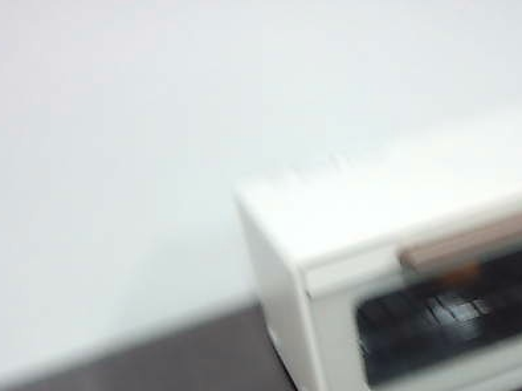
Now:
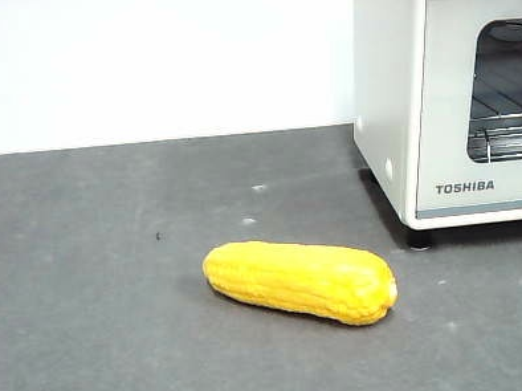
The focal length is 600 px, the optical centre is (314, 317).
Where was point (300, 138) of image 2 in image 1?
[223, 330]
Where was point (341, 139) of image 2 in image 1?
[259, 326]
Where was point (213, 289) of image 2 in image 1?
out of view
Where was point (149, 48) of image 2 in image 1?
[74, 288]
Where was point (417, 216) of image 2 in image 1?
out of view
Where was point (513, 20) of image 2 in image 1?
[377, 300]
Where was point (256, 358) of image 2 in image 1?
out of view
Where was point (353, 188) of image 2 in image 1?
[280, 389]
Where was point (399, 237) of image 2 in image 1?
out of view
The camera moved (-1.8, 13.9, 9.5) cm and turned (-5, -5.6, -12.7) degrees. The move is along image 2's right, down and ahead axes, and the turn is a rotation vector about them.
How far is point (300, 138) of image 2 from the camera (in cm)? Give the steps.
Match in image 1: (223, 330)
Lens distortion: small
Without the rotation = (223, 330) rotated by (5, 5.6, 12.7) degrees = (287, 264)
Shift in y = 264 − 138 = 126 px
Pixels from centre = 264 − 317 = -53 px
Depth = (focal length × move down − pixels from centre × move ahead) / shift = (600 × 13.9 − (-53) × 9.5) / 126 = (8340 − (-503.5)) / 126 = 8843.5 / 126 = 70.2 cm
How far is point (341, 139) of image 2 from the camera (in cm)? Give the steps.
Match in image 1: (259, 326)
Lens distortion: small
Without the rotation = (259, 326) rotated by (5, 5.6, 12.7) degrees = (322, 268)
Shift in y = 268 − 139 = 129 px
Pixels from centre = 268 − 317 = -49 px
Depth = (focal length × move down − pixels from centre × move ahead) / shift = (600 × 13.9 − (-49) × 9.5) / 129 = (8340 − (-465.5)) / 129 = 8805.5 / 129 = 68.3 cm
